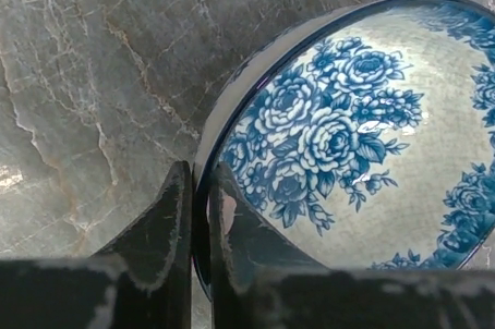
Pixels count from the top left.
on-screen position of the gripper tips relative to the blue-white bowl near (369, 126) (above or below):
Below
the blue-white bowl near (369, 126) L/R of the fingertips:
Right
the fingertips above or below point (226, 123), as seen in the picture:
Below
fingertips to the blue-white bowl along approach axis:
2.9 cm
